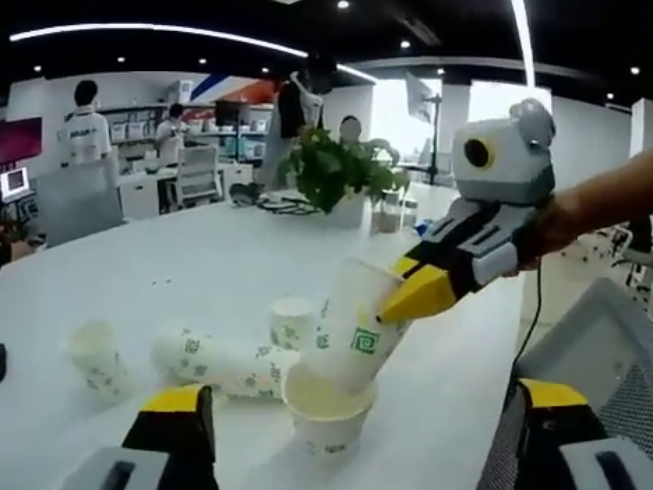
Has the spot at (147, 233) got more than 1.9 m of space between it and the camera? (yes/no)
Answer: No
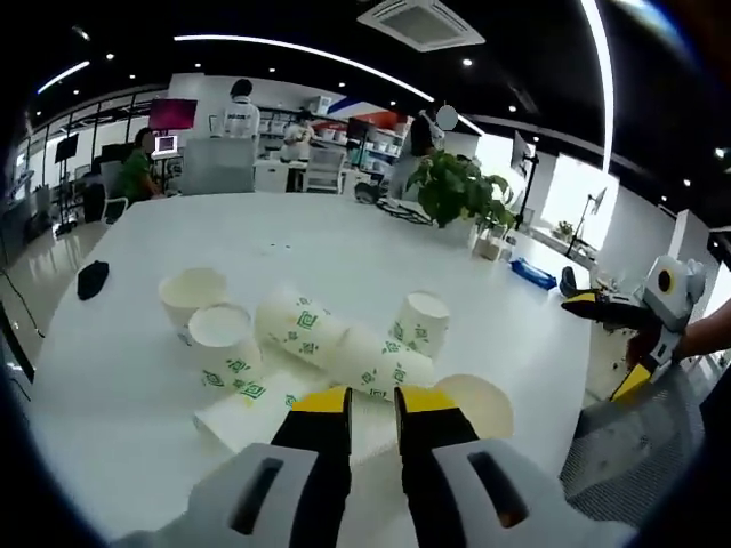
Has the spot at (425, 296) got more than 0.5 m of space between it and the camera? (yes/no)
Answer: No
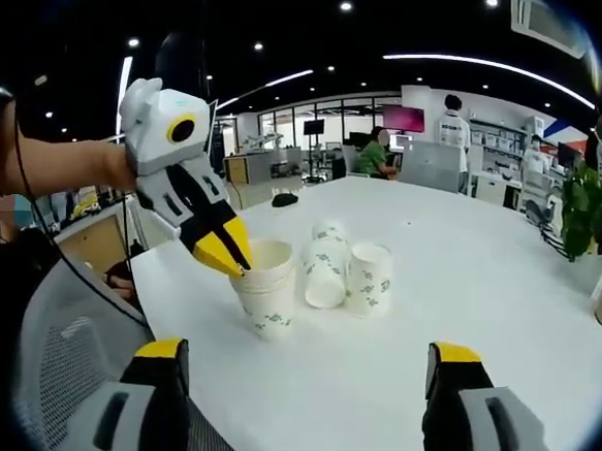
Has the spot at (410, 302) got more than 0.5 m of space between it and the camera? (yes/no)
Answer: No
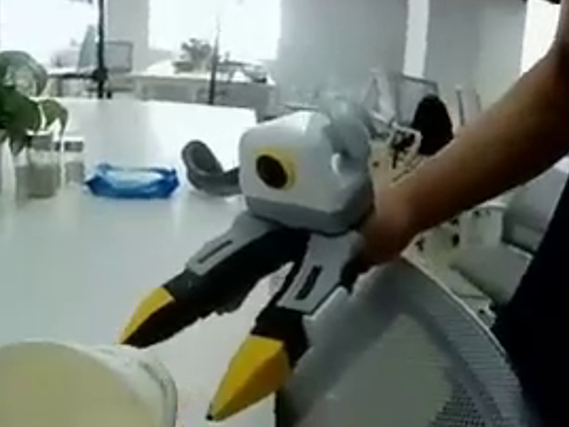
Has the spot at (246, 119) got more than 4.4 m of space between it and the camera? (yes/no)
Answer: No
